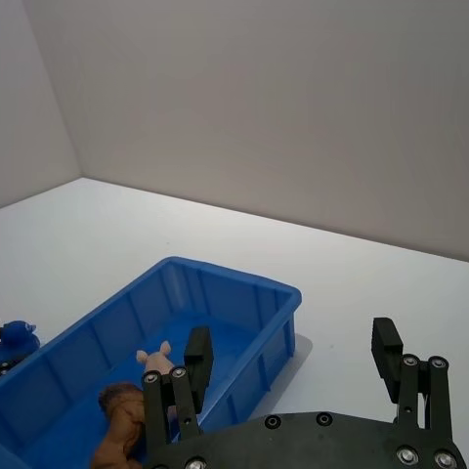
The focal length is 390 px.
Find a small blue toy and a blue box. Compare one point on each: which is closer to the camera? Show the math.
Small blue toy: pixel (19, 342), depth ≈ 40.6 cm
Blue box: pixel (38, 417), depth ≈ 33.3 cm
Comparison: 33.3 < 40.6
Answer: blue box
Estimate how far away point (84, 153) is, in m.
0.891
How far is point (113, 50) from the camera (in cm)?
68.0
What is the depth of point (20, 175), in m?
0.820
